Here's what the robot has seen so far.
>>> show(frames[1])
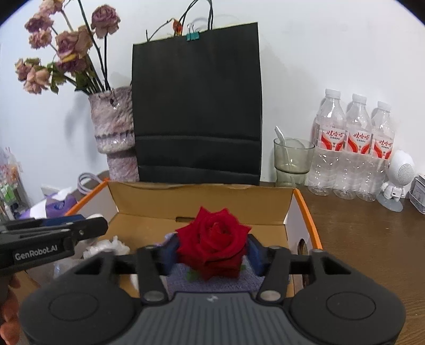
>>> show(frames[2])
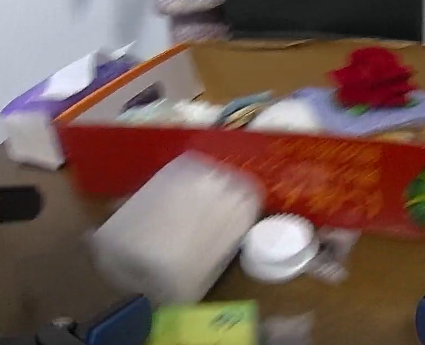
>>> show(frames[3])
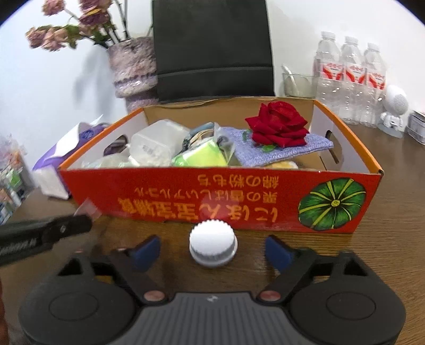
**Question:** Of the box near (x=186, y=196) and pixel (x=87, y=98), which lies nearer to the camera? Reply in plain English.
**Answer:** Looking at the box near (x=186, y=196) and pixel (x=87, y=98), what sits nearer the lens is the box near (x=186, y=196).

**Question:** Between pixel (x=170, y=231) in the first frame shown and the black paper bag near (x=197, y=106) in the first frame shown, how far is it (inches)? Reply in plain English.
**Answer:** Between the black paper bag near (x=197, y=106) in the first frame shown and pixel (x=170, y=231) in the first frame shown, the distance is 8.6 inches.

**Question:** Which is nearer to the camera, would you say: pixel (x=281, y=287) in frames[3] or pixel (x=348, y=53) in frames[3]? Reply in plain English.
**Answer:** In the comparison between pixel (x=281, y=287) in frames[3] and pixel (x=348, y=53) in frames[3], the closer to the camera is pixel (x=281, y=287) in frames[3].

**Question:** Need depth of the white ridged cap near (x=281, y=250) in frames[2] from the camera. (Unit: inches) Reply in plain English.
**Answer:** The depth of the white ridged cap near (x=281, y=250) in frames[2] is 8.8 inches.

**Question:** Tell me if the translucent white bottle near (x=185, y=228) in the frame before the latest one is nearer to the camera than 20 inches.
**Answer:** Yes.

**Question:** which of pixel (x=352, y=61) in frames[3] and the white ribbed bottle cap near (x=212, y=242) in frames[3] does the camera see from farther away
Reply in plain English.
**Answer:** Between the white ribbed bottle cap near (x=212, y=242) in frames[3] and pixel (x=352, y=61) in frames[3], the one that lies farther from the camera is pixel (x=352, y=61) in frames[3].

